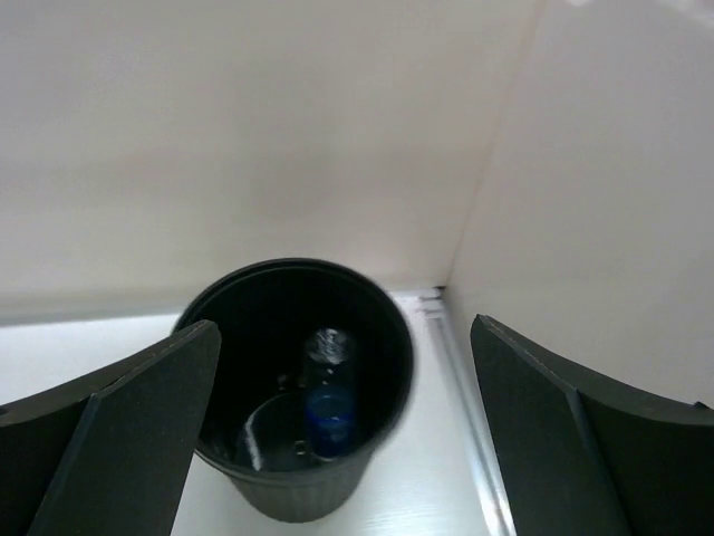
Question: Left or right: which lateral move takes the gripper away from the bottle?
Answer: right

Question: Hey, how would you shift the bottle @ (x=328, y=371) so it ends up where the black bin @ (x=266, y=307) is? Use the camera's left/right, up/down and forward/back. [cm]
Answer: left by 7.5; up by 7.0; forward by 2.2

